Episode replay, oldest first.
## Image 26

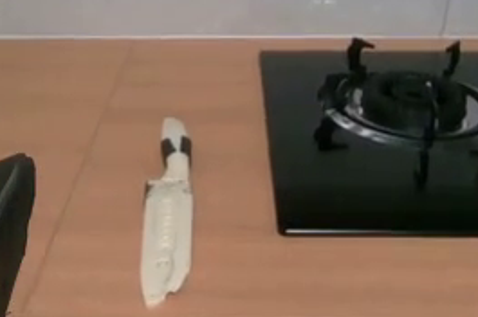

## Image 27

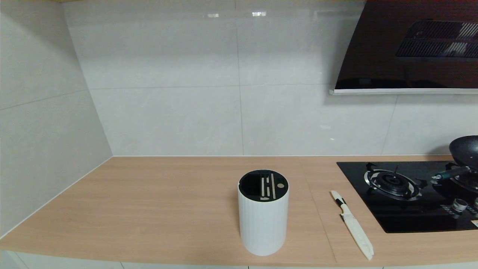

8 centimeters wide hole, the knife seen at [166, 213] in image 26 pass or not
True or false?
True
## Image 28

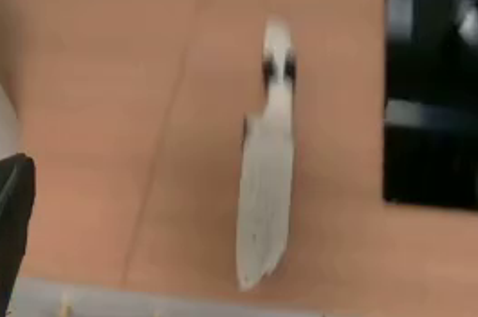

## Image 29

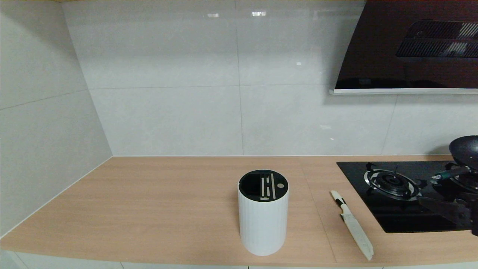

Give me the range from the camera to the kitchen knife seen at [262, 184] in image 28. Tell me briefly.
Estimated at 43.6 centimeters.
